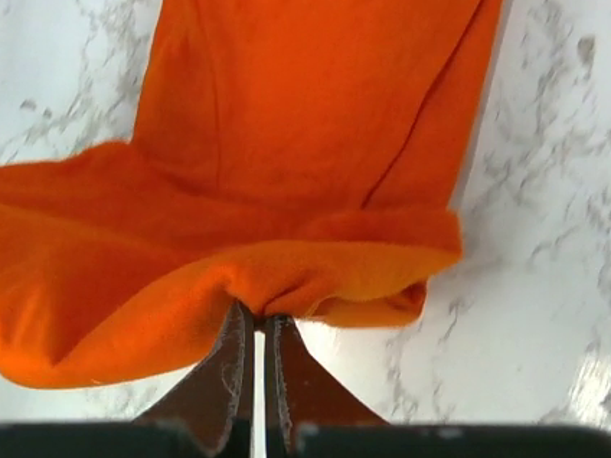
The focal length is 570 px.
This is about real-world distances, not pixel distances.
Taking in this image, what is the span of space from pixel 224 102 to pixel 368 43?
0.290ft

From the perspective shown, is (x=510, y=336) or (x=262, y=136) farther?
(x=262, y=136)

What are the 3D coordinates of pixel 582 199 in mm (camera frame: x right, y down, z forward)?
(129, -14, 270)

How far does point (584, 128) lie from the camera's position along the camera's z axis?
27.2 cm

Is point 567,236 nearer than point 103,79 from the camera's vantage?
Yes

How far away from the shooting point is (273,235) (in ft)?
0.993

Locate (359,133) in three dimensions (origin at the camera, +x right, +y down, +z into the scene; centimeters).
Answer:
(2.8, -5.0, 29.7)

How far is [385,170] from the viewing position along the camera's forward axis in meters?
0.294

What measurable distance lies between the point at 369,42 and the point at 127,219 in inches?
6.01

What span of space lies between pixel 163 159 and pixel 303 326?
5.12 inches

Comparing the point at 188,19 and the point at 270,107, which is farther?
the point at 188,19

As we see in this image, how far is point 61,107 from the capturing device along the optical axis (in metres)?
0.391

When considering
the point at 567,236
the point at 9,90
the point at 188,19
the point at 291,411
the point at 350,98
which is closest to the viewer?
the point at 291,411

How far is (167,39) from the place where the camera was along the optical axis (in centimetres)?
34.6

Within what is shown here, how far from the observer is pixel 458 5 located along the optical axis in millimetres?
277

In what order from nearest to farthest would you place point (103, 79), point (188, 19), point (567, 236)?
1. point (567, 236)
2. point (188, 19)
3. point (103, 79)

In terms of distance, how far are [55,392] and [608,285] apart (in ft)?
1.128

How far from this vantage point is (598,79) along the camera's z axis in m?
0.271

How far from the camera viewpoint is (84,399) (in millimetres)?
368

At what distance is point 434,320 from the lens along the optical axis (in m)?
0.290

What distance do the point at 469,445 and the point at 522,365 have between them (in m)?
0.264

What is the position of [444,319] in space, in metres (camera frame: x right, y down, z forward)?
(0.070, 0.046, 0.288)

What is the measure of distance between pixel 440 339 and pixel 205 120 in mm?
180
